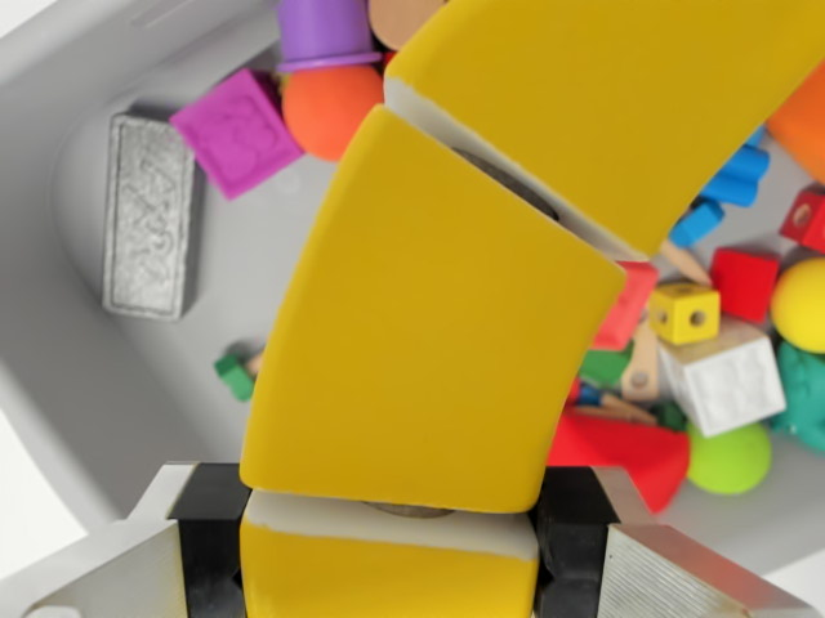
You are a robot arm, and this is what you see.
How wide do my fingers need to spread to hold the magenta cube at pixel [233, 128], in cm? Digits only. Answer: 5.5
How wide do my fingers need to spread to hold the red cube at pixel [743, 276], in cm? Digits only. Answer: 4.2
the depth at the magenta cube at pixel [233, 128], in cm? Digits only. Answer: 37.6
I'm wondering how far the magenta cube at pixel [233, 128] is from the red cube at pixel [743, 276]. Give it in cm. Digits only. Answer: 33.4
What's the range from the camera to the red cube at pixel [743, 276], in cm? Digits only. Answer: 43.3
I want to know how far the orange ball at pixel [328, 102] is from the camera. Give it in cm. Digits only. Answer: 35.1
